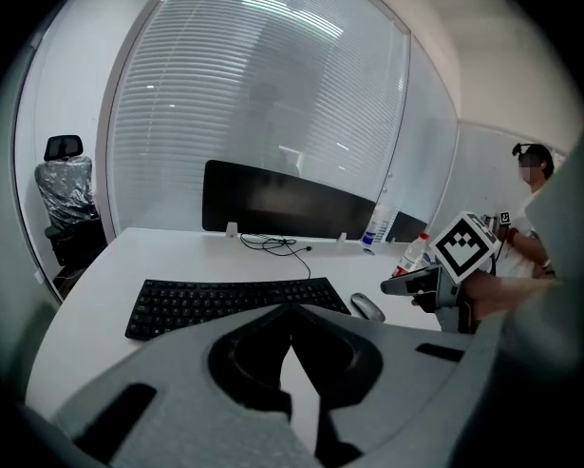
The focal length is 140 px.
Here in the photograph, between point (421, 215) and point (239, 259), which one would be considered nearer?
point (239, 259)

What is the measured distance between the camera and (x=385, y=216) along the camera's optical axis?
30.38 inches

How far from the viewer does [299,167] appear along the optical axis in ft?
1.72

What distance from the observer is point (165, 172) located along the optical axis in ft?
1.17

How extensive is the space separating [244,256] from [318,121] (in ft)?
1.85

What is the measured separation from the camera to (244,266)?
1.242ft

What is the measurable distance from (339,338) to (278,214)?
492 millimetres

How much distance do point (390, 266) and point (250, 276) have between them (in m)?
0.65

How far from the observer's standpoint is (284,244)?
552mm

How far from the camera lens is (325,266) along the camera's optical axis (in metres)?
0.48

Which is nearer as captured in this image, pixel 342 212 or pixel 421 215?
pixel 342 212

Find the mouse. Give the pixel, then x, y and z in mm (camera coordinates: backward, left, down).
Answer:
(367, 305), at (-321, -192, 183)

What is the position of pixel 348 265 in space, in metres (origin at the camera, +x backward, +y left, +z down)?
(-0.534, -0.223, 0.124)

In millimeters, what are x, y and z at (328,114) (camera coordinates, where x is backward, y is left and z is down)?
(-466, -145, -473)

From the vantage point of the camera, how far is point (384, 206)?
752 millimetres

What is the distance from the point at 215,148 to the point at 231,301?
1.473 feet

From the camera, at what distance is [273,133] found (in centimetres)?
43.6
